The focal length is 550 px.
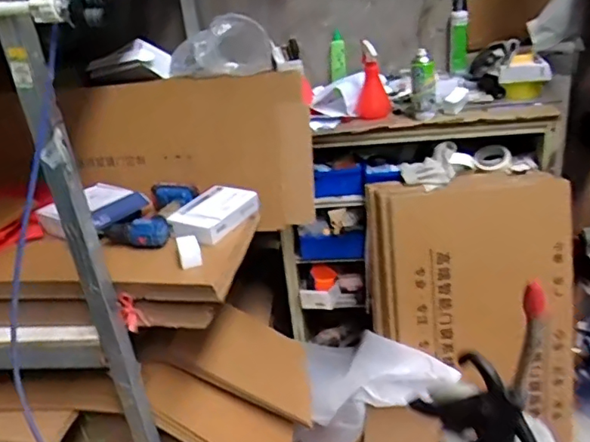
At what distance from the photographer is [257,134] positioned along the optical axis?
1.400 m

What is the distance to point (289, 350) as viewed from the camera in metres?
1.660

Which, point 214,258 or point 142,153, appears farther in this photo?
point 142,153

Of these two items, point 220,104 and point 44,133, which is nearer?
point 44,133

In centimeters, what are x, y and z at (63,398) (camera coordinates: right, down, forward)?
(-52.5, 40.3, 124.2)

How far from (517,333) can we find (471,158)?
504 mm

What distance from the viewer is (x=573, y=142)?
156.2 centimetres

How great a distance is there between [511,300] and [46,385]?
3.913 feet

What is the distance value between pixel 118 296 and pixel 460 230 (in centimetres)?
92.4

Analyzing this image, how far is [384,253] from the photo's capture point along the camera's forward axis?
60.85 inches

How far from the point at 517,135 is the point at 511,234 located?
0.915 ft

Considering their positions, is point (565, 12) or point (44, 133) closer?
point (44, 133)

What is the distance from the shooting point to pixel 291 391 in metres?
1.582

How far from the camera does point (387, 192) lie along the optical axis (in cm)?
148.9

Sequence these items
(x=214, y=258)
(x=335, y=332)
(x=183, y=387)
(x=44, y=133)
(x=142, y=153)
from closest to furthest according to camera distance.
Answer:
(x=44, y=133)
(x=214, y=258)
(x=183, y=387)
(x=142, y=153)
(x=335, y=332)

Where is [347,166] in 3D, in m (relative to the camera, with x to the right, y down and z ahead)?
(0.159, -0.168, 1.681)

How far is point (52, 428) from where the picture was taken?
125.0 cm

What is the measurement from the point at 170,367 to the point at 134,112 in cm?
67.1

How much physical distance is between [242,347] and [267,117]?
692 mm

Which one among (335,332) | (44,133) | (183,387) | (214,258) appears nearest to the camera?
(44,133)

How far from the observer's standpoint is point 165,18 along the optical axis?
1.739m

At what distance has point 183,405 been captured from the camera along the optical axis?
4.328ft

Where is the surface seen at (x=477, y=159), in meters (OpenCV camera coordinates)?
(0.521, -0.175, 1.568)
